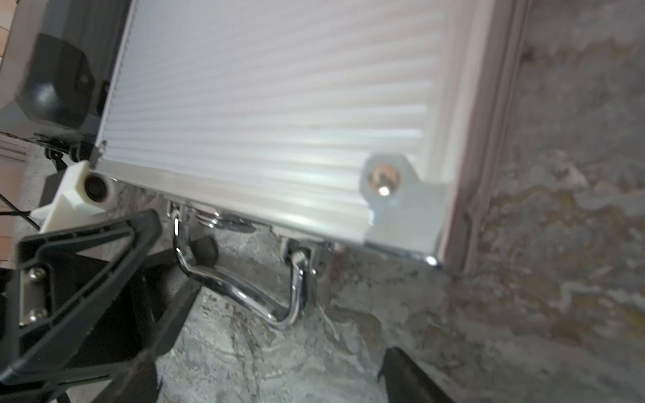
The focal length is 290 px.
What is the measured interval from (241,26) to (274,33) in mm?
21

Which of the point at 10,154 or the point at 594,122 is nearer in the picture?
the point at 594,122

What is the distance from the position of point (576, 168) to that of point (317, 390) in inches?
4.91

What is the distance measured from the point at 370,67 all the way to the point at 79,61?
21.1 cm

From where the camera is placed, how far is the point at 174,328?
6.67 inches

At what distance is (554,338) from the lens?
0.327ft

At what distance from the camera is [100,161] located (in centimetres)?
16.1

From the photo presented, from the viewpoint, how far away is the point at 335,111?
76 mm

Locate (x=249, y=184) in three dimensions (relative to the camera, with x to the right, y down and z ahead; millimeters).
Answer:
(-23, -5, 87)

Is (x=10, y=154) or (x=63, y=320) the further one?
(x=10, y=154)

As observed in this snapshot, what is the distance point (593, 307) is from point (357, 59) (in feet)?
0.312

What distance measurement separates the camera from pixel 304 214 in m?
0.075

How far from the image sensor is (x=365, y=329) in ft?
0.417

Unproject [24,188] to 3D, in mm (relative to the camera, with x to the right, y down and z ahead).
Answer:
(-698, -27, 560)

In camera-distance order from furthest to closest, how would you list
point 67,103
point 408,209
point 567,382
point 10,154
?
1. point 10,154
2. point 67,103
3. point 567,382
4. point 408,209

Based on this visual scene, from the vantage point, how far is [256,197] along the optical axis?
8.5cm

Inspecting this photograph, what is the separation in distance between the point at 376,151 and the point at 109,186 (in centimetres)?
22.7

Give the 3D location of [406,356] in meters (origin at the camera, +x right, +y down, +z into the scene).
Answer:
(0.024, 0.043, 0.091)

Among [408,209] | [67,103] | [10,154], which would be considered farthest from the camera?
[10,154]

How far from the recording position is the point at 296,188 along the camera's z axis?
78 millimetres

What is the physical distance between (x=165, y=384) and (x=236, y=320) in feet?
0.269

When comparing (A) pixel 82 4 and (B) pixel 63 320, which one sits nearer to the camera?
(B) pixel 63 320

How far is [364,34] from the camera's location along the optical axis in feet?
0.249
